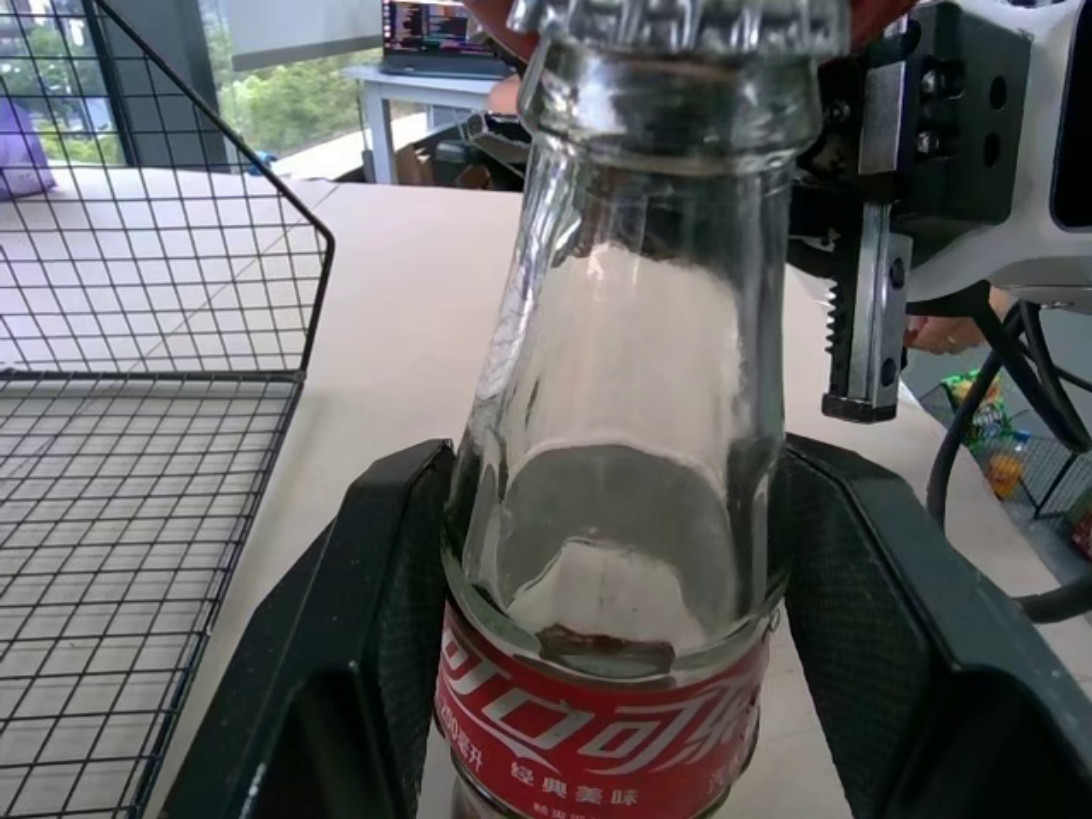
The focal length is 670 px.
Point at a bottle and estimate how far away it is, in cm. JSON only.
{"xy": [551, 644], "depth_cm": 7.6}
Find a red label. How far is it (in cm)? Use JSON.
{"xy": [558, 749], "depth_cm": 8.1}
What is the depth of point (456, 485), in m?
0.08
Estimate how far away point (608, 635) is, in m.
0.07
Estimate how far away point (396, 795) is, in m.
0.07
